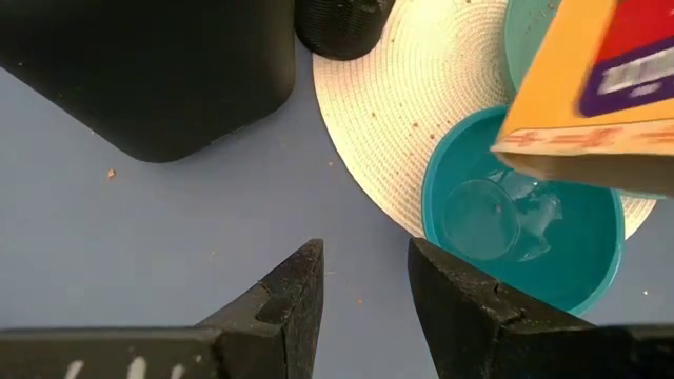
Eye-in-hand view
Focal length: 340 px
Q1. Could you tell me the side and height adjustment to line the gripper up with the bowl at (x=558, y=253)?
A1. right 160 mm, down 79 mm

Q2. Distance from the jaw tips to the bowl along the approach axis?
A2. around 136 mm

